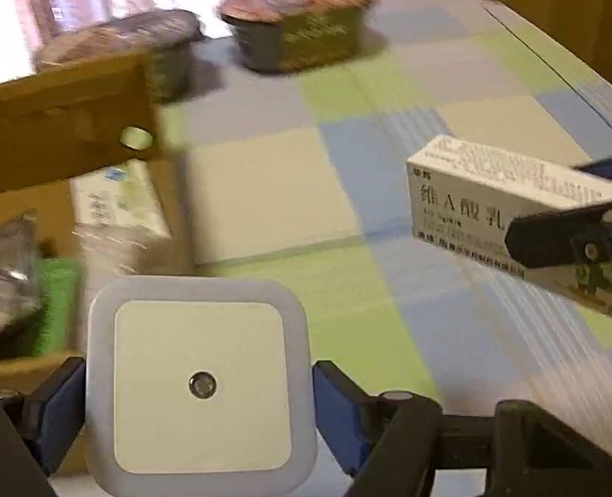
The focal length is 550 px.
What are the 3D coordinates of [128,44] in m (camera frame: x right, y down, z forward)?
(-0.197, -0.236, 0.571)

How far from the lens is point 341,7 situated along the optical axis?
62.7 centimetres

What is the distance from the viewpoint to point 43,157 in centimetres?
50.4

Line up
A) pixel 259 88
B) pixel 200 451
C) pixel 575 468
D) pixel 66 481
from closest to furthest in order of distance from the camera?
1. pixel 575 468
2. pixel 200 451
3. pixel 66 481
4. pixel 259 88

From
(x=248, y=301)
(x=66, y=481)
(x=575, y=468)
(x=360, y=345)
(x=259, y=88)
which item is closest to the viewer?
(x=575, y=468)

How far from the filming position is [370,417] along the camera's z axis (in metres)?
0.11

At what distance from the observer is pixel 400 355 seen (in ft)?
1.28

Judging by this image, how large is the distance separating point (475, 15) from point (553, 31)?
0.24 meters

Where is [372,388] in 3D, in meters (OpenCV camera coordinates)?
(0.048, 0.096, 0.370)

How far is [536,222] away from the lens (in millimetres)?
163

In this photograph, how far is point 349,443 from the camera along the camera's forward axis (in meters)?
0.12

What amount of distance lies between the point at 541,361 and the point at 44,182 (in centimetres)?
50.2

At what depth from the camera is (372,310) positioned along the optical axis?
1.374 ft

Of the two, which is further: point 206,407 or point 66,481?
point 66,481

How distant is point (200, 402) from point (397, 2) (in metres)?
1.27

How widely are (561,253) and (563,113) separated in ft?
1.77

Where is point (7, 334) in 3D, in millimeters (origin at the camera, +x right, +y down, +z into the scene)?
(-185, 56, 303)

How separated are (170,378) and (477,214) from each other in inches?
4.82

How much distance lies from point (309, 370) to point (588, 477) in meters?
0.09

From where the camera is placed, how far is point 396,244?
469mm

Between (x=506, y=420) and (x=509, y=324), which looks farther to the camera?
(x=509, y=324)

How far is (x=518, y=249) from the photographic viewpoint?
17.3 cm
